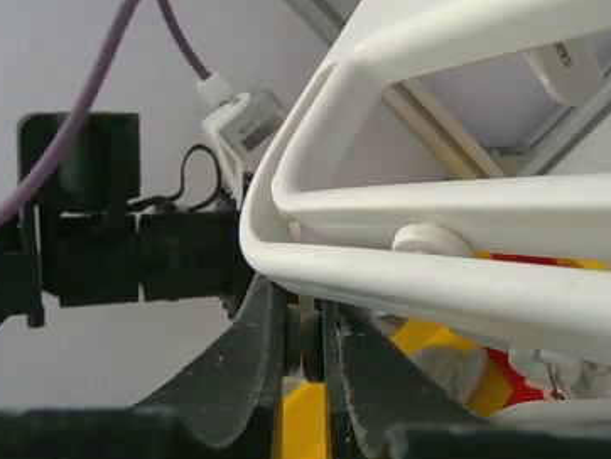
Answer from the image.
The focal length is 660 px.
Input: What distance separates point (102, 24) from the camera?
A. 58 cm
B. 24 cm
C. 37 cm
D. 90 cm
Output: A
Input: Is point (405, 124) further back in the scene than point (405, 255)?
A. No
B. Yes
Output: B
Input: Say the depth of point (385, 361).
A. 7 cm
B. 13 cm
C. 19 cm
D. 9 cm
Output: D
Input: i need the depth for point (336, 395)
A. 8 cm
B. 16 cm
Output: A
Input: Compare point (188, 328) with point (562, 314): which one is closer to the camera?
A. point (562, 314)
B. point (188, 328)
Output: A
